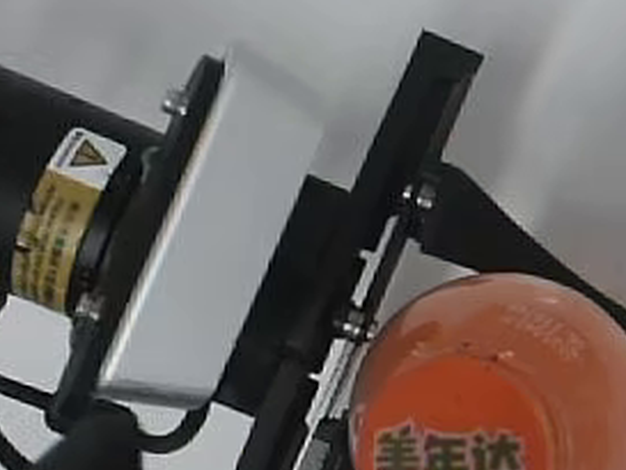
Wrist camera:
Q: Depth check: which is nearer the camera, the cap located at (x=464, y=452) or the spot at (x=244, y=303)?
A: cap located at (x=464, y=452)
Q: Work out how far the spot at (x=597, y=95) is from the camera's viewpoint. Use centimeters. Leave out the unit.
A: 39.3
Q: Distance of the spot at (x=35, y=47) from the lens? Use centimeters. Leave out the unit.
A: 46.3
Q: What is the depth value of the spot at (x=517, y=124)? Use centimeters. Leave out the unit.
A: 40.1
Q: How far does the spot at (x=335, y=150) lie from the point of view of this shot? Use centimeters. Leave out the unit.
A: 42.2
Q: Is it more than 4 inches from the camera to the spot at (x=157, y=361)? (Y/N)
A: Y
